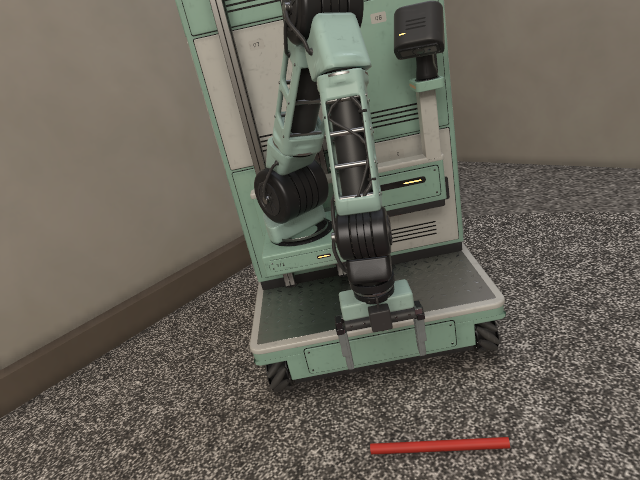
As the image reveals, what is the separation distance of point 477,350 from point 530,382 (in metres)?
0.13

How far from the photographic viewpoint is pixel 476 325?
3.625 ft

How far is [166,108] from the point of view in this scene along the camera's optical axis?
1533mm

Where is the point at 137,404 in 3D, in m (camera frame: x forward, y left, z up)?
(1.209, 0.464, -0.418)

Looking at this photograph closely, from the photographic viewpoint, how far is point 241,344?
4.446 feet

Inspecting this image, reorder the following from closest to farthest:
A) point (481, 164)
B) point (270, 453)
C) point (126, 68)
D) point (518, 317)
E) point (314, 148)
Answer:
point (314, 148) < point (270, 453) < point (518, 317) < point (126, 68) < point (481, 164)

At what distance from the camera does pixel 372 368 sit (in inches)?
43.22

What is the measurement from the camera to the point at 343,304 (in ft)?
2.39

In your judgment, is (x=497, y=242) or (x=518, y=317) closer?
(x=518, y=317)

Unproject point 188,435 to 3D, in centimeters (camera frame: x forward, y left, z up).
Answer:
(107.6, 29.8, -44.3)

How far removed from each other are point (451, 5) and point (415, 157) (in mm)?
1378

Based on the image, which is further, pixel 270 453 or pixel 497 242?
pixel 497 242

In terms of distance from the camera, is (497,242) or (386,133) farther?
(497,242)

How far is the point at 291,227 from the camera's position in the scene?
101.0 cm

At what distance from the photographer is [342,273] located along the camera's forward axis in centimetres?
122.4

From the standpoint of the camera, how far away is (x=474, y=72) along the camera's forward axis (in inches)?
85.52

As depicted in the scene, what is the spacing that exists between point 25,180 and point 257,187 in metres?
0.72

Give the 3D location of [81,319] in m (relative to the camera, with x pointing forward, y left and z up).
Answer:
(1.437, 0.721, -0.240)

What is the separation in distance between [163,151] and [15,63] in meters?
0.46

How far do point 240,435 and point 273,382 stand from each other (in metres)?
0.13

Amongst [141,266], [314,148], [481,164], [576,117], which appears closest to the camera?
[314,148]

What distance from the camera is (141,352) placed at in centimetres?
142.1

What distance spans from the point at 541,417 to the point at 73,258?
1280 mm
